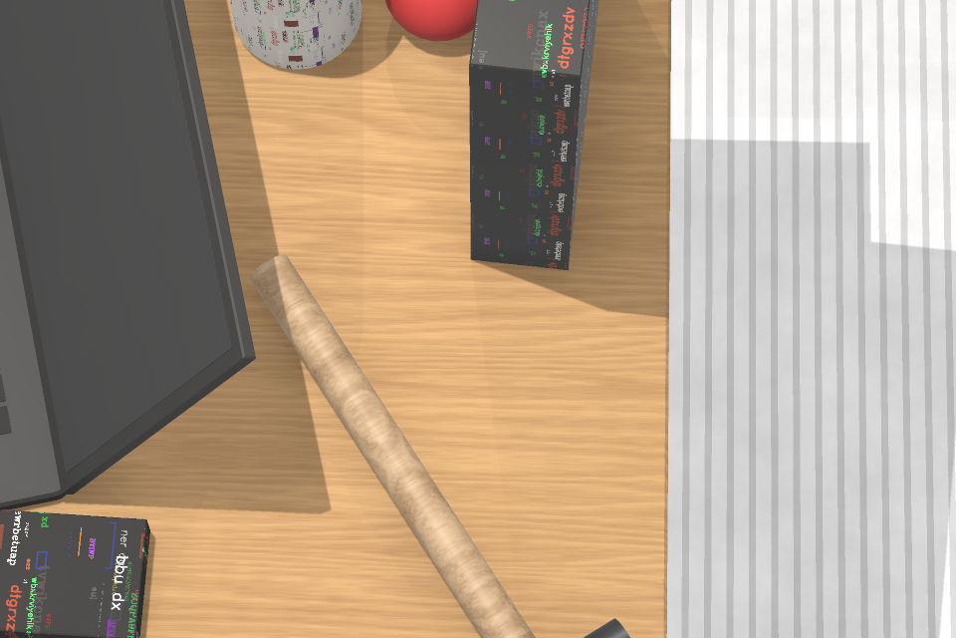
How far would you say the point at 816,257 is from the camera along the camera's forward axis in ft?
9.40

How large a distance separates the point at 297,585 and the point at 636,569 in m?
0.19

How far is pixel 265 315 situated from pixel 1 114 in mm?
193

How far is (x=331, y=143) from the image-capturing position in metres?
2.21

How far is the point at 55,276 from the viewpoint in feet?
7.02

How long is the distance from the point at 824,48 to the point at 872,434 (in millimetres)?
310

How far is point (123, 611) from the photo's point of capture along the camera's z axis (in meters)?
2.10

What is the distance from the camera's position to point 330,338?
84.64 inches

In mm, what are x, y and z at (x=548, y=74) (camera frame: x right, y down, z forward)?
(35, -123, 1904)

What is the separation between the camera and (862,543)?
9.170 ft

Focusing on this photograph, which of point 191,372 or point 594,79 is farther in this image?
point 594,79

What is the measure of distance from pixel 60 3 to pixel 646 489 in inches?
16.90

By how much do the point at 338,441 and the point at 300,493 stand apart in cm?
3.8

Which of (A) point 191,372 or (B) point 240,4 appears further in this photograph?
(B) point 240,4

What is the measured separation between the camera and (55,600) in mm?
2101

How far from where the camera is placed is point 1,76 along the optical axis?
7.200 feet

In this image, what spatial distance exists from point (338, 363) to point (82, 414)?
147mm

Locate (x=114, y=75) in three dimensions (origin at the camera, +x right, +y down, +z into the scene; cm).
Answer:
(-20.0, -13.4, 208.5)

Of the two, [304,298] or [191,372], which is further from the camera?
[304,298]

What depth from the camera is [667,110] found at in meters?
2.22

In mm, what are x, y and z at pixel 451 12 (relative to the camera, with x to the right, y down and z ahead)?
(-15, -176, 2185)
